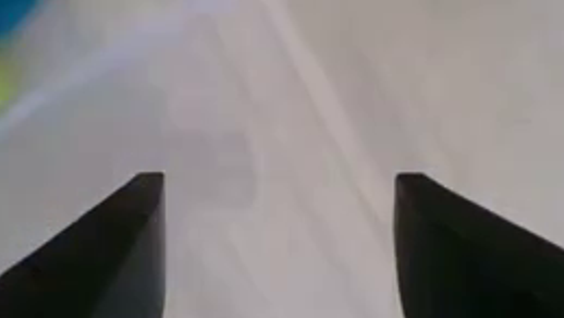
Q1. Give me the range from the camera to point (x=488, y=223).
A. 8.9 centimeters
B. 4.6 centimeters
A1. A

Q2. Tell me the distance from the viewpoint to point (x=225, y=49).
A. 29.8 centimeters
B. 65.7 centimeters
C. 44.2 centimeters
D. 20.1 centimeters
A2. A

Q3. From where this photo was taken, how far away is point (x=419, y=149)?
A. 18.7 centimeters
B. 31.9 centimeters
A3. B

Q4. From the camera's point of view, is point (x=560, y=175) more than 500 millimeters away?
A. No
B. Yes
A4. A

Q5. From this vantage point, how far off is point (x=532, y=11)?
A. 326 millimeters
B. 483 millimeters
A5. A

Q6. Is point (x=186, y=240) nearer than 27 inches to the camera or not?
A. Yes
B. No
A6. A

